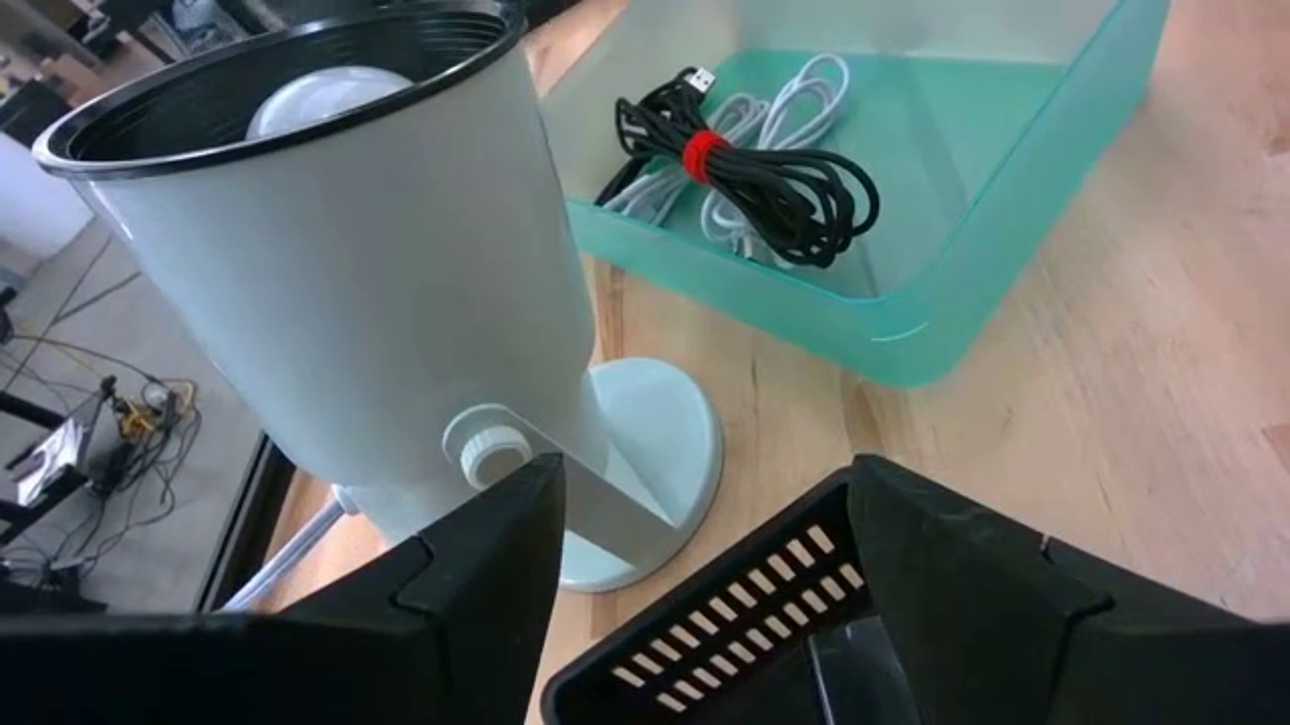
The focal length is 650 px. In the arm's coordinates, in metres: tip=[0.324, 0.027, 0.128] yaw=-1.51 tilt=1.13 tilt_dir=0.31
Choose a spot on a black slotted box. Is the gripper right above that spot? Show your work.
Black slotted box: pixel (736, 595)
Spot straight below the gripper: (855, 648)
Error right in the image ≈ -0.025 m
Error up in the image ≈ 0.014 m
Image right, in the arm's axes = (cos(yaw), sin(yaw)) = (cos(-1.51), sin(-1.51)) = (0.061, -0.998)
Image up, in the arm's axes = (-sin(yaw), cos(yaw)) = (0.998, 0.061)
Move = error right · image right + error up · image up = -0.025 · (0.061, -0.998) + 0.014 · (0.998, 0.061) = (0.012, 0.026) m
Goal = tip + move = (0.324, 0.027) + (0.012, 0.026) = (0.336, 0.053) m
Length of the move = √(0.012² + 0.026²) = 0.029 m
Lined up (within 0.02 m)? 0.029 ≥ 0.02, so no
